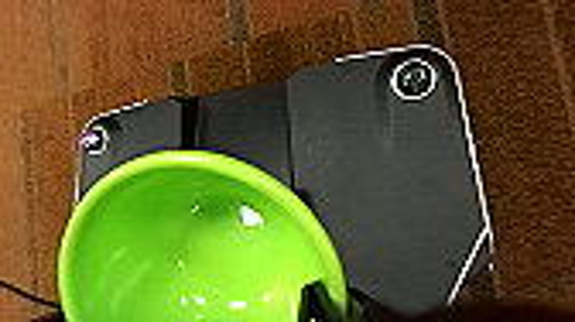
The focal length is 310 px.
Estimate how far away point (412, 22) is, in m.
0.668
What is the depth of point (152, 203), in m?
0.155
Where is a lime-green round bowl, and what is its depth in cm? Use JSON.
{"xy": [196, 244], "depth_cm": 16.1}
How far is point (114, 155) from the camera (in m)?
0.559
